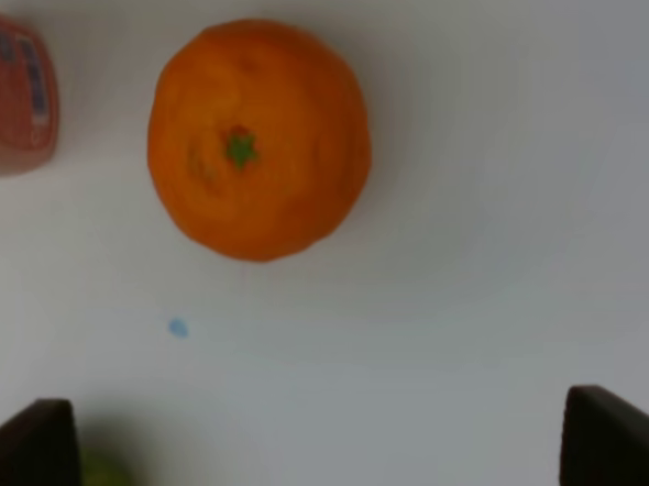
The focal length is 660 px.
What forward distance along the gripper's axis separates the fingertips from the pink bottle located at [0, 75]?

About 119 millimeters

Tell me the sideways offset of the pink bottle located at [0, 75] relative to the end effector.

Left 97 millimeters

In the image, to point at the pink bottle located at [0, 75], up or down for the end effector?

Up

